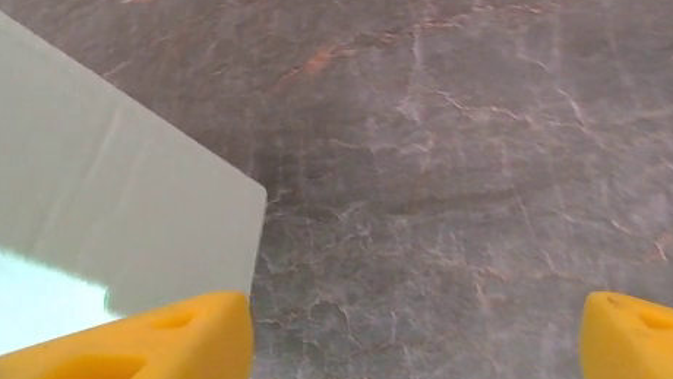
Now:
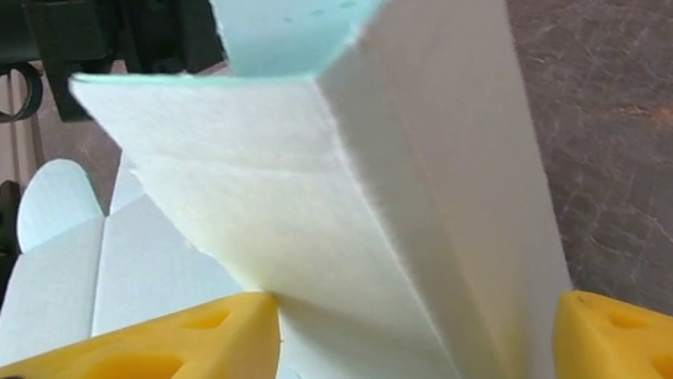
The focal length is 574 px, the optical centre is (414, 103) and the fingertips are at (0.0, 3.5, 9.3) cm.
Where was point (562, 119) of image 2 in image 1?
[251, 106]
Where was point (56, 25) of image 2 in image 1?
out of view
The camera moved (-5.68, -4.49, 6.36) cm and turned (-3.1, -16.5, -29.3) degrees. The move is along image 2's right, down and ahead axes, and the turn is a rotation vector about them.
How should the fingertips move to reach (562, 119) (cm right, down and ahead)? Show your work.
Same point in image 1: (251, 106)
Lens distortion: small
Without the rotation = (251, 106) rotated by (3.1, 16.5, 29.3) degrees = (440, 40)
Disparity in x = 440 - 562 = -122 px
Pixels from centre = 440 - 414 = 26 px
Depth = (focal length * move right - pixels from centre * move ahead) / disparity = (574 * (-5.68) - 26 * 6.36) / (-122) = (-3260.32 - 165.36) / (-122) = -3425.68 / (-122) = 28.1 cm
Right of the camera = (x - centre x) * depth / focal length = (562 - 414) * 28.1 / 574 = 7.2 cm
Down from the camera = (y - centre y) * depth / focal length = (119 - 103) * 28.1 / 574 = 0.8 cm
From the fingertips = (right, down, depth) - fingertips = (7.2, 0.8, 28.1) - (0.0, 3.5, 9.3) = (7.2, -2.7, 18.8) cm
Between the fingers? no
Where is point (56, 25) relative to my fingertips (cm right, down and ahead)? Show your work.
Same point in image 1: out of view, so can't triangulate
Estimated depth ≈ 16.4 cm
Right of the camera = (x - centre x) * depth / focal length = (56 - 414) * 16.4 / 574 = -10.2 cm
Down from the camera = (y - centre y) * depth / focal length = (25 - 103) * 16.4 / 574 = -2.2 cm
From the fingertips = (right, down, depth) - fingertips = (-10.2, -2.2, 16.4) - (0.0, 3.5, 9.3) = (-10.2, -5.7, 7.1) cm
Between the fingers? no
